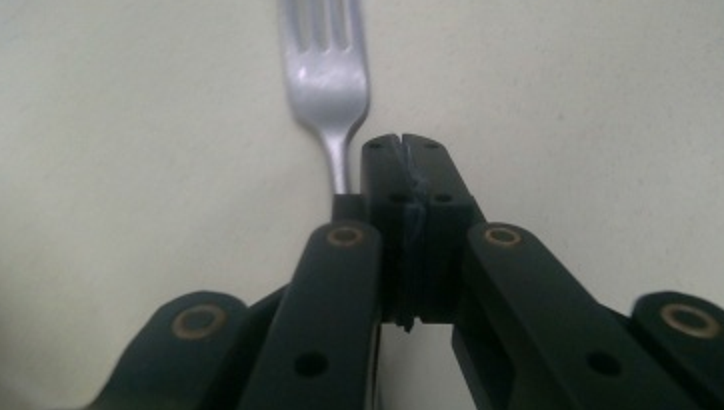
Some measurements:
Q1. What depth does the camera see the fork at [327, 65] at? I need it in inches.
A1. 4.9 inches

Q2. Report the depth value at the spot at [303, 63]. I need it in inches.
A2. 4.9 inches

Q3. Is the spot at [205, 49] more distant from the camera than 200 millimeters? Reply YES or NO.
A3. NO

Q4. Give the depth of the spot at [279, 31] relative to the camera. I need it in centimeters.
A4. 12.5 centimeters

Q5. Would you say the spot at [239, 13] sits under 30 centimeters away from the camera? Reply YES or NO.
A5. YES

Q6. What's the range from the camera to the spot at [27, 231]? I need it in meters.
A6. 0.115 meters

